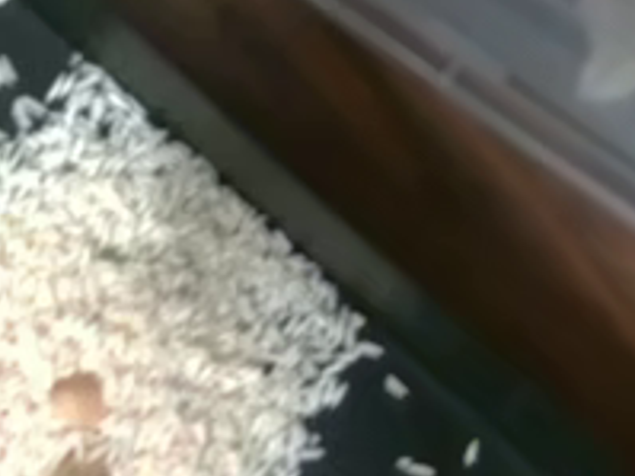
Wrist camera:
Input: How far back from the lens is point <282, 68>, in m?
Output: Seen from the camera, point <282, 68> lies at a depth of 0.247 m.
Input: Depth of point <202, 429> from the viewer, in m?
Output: Seen from the camera, point <202, 429> lies at a depth of 0.240 m.
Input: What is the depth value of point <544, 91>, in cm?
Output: Point <544, 91> is at a depth of 25.1 cm.
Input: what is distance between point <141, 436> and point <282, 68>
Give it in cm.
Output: Going straight from point <141, 436> to point <282, 68> covers 9.1 cm.
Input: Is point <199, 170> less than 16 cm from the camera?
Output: no
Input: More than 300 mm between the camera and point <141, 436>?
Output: no
